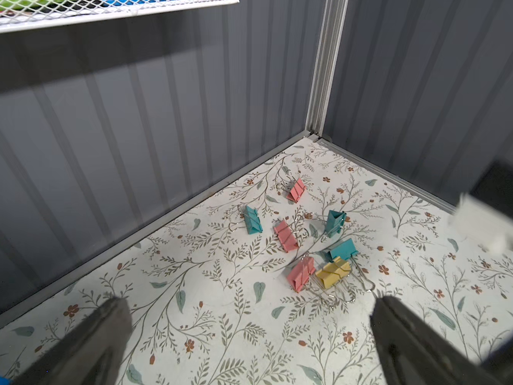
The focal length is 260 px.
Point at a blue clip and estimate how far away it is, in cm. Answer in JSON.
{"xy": [254, 226], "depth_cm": 46.6}
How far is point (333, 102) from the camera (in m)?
0.71
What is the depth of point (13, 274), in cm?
37.8
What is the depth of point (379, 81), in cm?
60.4
